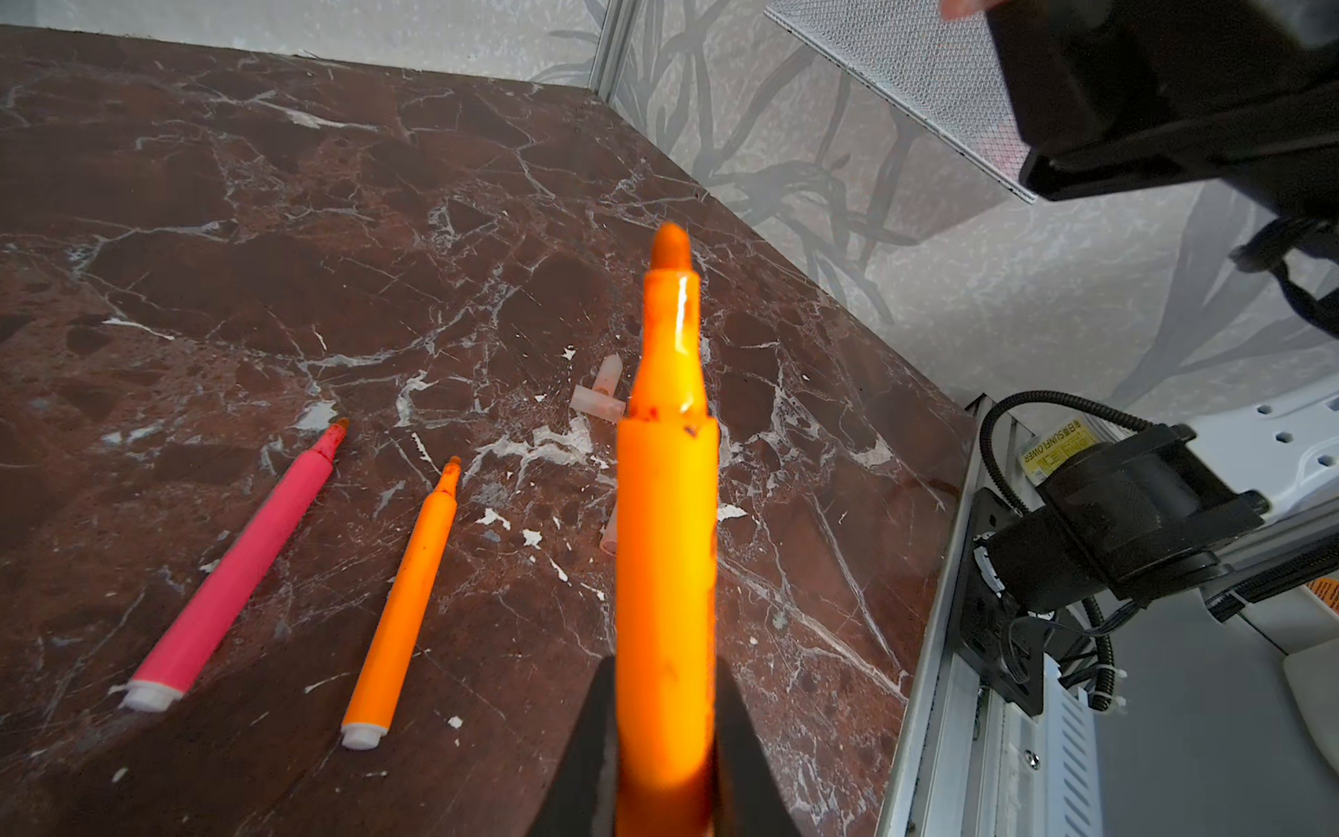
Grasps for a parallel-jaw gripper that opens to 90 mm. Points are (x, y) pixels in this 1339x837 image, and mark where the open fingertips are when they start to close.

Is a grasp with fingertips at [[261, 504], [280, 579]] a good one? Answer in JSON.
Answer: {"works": false, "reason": "finger_hits_object"}

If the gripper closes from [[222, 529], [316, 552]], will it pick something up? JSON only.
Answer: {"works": true}

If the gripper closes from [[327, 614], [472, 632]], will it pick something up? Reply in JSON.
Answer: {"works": true}

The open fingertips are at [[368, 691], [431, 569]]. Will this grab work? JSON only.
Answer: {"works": false, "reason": "too_narrow"}

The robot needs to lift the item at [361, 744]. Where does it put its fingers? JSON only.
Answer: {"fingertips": [[371, 571], [460, 585]]}

